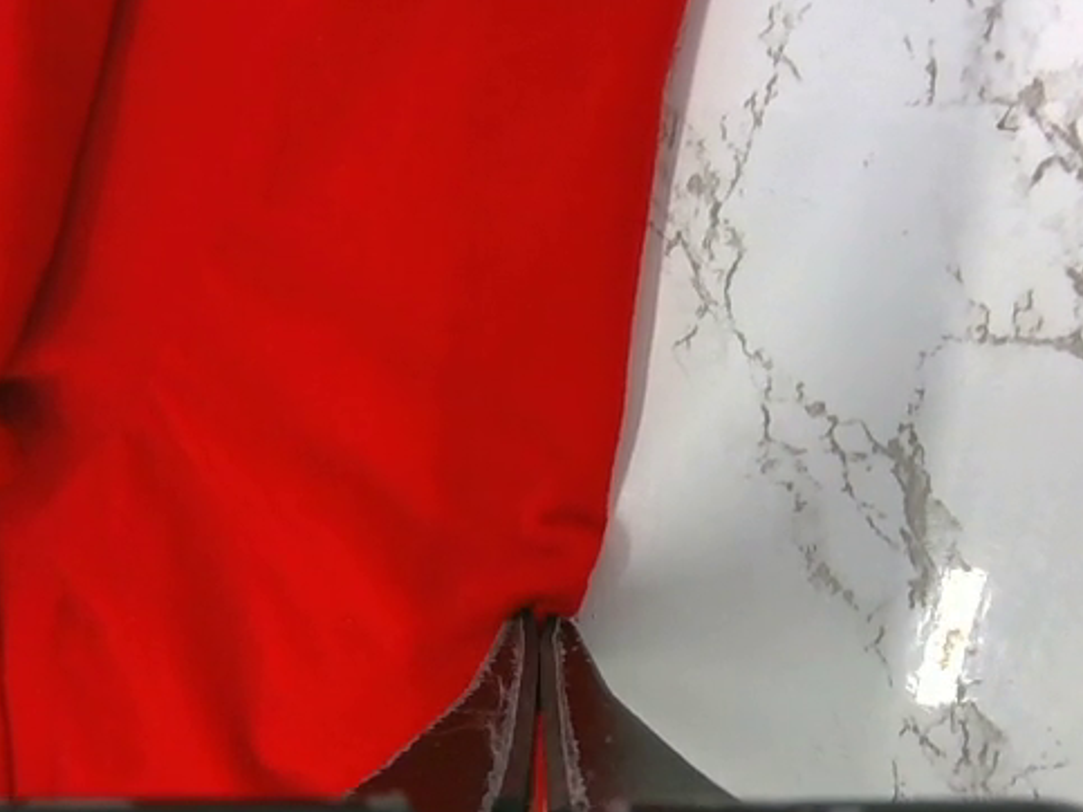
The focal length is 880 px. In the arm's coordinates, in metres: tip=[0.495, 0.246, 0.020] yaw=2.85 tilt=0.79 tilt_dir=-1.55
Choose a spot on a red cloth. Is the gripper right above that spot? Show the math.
Red cloth: pixel (238, 281)
Going straight down, the gripper lands at: (540, 642)
Error right in the picture ≈ -0.054 m
Error up in the picture ≈ 0.061 m
Picture right, in the arm's axes = (cos(yaw), sin(yaw)) = (cos(2.85), sin(2.85)) = (-0.958, 0.287)
Picture up, in the arm's axes = (-sin(yaw), cos(yaw)) = (-0.287, -0.958)
Move = error right × picture right + error up × picture up = -0.054 × (-0.958, 0.287) + 0.061 × (-0.287, -0.958) = (0.034, -0.074) m
Goal = tip + move = (0.495, 0.246) + (0.034, -0.074) = (0.529, 0.172) m
Distance to move = √(0.034² + (-0.074)²) = 0.081 m
Lined up (within 0.02 m)? 0.081 ≥ 0.02, so no
